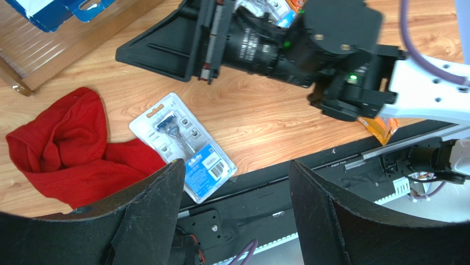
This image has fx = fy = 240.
Based on the photo, which is farther from the gripper's fingertips: the blue box near [46, 12] or the red cloth near [79, 168]?
the red cloth
Please determine whether the blister pack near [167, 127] is within 0.2 meters of the gripper's fingertips in straight-line distance. Return a boolean.
false
